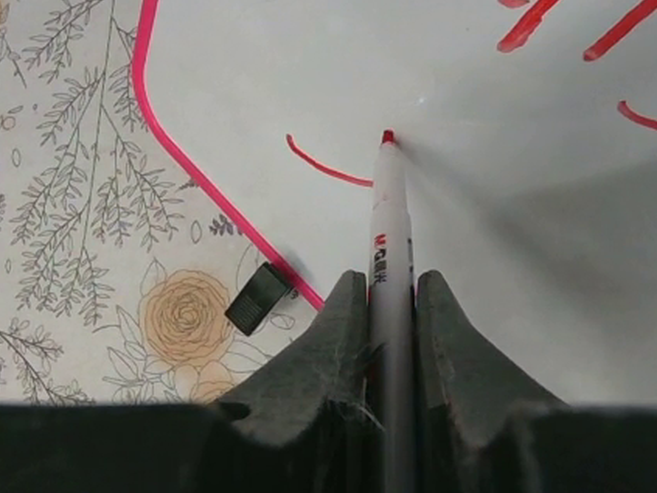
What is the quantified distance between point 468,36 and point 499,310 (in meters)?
0.079

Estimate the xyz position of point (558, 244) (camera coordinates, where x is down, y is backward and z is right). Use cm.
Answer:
(0.0, -16.8, 5.9)

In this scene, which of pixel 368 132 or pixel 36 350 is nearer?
pixel 368 132

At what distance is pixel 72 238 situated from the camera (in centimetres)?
30.0

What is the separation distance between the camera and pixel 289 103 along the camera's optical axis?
209mm

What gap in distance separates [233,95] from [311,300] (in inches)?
3.17

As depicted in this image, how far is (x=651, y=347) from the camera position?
16.4cm

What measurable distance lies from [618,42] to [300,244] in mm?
135

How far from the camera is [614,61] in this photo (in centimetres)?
13.6

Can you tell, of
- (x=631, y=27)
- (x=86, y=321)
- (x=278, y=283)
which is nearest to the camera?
(x=631, y=27)

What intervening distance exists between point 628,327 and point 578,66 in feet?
0.223

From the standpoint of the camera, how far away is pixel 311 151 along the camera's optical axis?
0.213 metres

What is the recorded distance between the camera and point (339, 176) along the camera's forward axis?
21.0 centimetres

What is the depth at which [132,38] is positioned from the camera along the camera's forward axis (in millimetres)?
302

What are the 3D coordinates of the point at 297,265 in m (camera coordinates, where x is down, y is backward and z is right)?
(0.006, -0.249, -0.010)

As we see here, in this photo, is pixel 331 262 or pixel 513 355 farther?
pixel 331 262

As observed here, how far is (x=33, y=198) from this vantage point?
0.999ft

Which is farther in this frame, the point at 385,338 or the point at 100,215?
the point at 100,215

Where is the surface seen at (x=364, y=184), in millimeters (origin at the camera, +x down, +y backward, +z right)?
(-19, -204, 11)

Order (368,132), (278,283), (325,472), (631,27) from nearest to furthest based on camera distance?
1. (325,472)
2. (631,27)
3. (368,132)
4. (278,283)

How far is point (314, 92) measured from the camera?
0.199 metres

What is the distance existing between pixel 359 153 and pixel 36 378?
18.3cm

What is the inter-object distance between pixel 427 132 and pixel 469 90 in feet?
0.062
